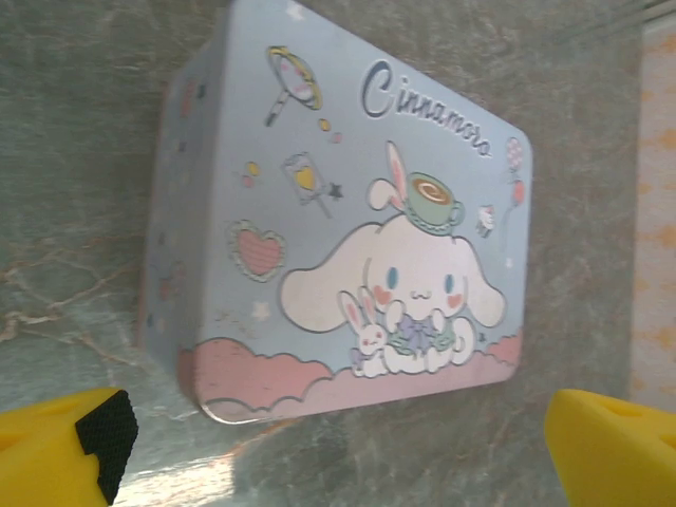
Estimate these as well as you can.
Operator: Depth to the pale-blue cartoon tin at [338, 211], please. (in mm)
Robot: 138
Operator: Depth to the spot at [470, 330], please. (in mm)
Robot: 187
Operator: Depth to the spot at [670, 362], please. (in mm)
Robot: 564
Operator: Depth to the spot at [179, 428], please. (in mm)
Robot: 180
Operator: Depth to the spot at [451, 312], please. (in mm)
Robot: 178
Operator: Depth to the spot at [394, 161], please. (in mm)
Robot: 154
